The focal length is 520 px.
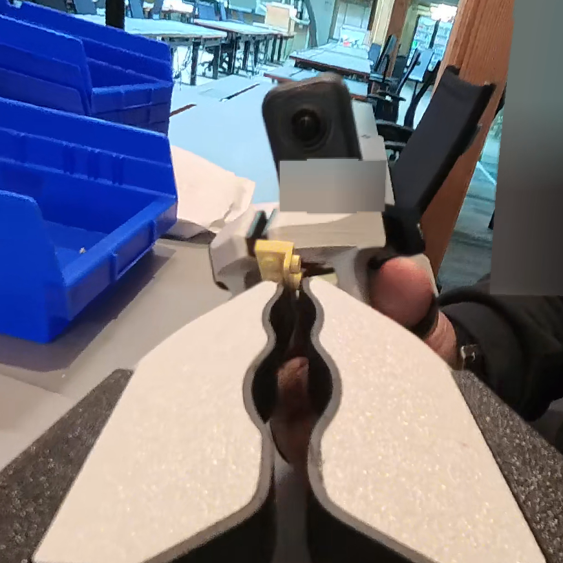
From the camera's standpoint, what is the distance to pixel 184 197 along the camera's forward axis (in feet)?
1.802

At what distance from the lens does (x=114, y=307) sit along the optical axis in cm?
39.7

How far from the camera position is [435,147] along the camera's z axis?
1008 mm

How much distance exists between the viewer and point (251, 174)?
981mm

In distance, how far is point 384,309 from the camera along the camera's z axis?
7.71 inches
